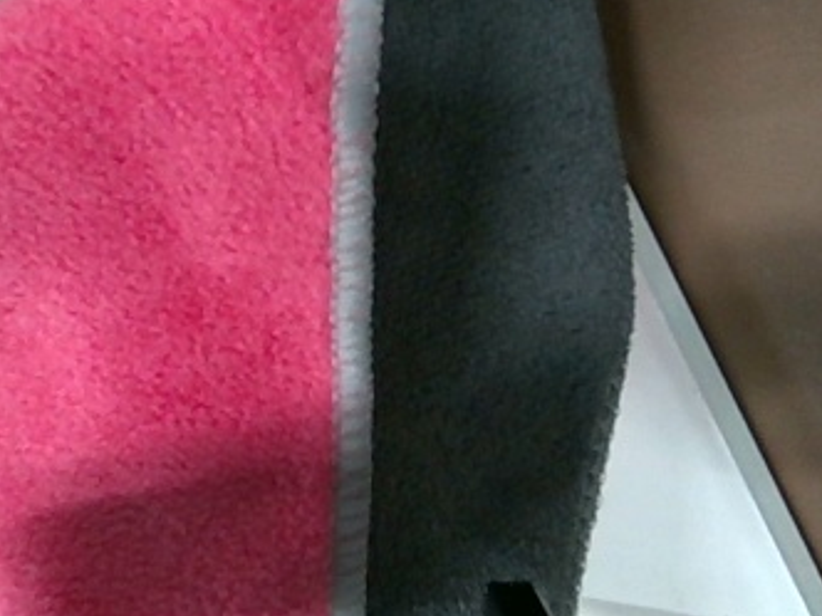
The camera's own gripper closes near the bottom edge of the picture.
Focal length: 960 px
Along its own axes, the gripper should go toward the cloth at (125, 305) by 1.3cm left and 5.4cm up.
The cloth at (125, 305) sits 14.5cm from the camera.
